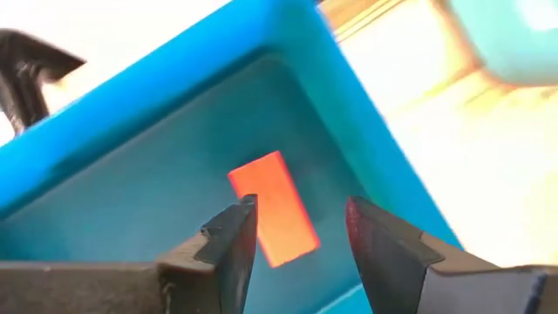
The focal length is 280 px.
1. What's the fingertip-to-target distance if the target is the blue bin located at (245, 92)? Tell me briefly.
4.2 inches in a straight line.
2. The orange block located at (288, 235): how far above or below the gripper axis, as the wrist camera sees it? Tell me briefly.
Estimate: 1.5 inches down.
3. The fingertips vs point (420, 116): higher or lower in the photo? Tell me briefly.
In the photo, the fingertips appear lower than point (420, 116).
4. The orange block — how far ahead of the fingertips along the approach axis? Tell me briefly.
Approx. 1.5 inches.
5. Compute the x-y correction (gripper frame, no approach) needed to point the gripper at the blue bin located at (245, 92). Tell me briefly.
You'd move 1.3 inches left and 1.3 inches up.
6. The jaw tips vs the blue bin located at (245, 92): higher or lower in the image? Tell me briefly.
The jaw tips are lower in the image.
